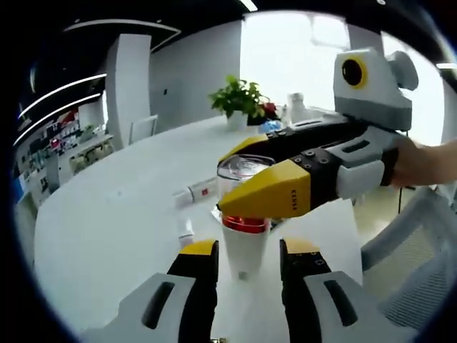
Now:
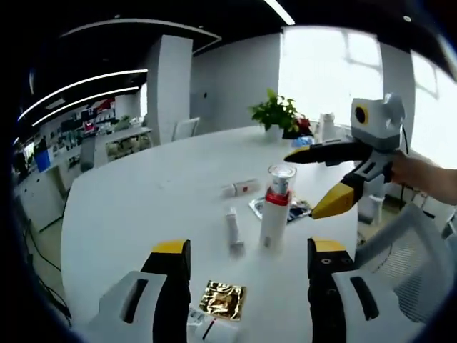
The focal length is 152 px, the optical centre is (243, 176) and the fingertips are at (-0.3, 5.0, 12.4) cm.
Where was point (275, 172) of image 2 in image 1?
[228, 169]
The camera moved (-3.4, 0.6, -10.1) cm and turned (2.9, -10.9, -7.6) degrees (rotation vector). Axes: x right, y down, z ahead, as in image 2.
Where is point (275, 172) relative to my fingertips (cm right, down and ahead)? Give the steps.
Same point in image 1: (228, 169)
Lens distortion: small
Without the rotation = (228, 169) rotated by (-2.9, 10.9, 7.6) degrees = (257, 177)
Parallax in x = 257 - 275 = -18 px
Pixels from centre = 257 - 243 = 14 px
Depth = (focal length × move right - pixels from centre × move ahead) / parallax = (152 × (-3.4) - 14 × (-10.1)) / (-18) = (-516.8 - (-141.4)) / (-18) = -375.4 / (-18) = 20.9 cm
Right of the camera = (x - centre x) × depth / focal length = (275 - 243) × 20.9 / 152 = 4.4 cm
Down from the camera = (y - centre y) × depth / focal length = (172 - 176) × 20.9 / 152 = -0.5 cm
Offset = (right, down, depth) - fingertips = (4.4, -0.5, 20.9) - (-0.3, 5.0, 12.4) = (4.7, -5.5, 8.5) cm
Between the fingers? no
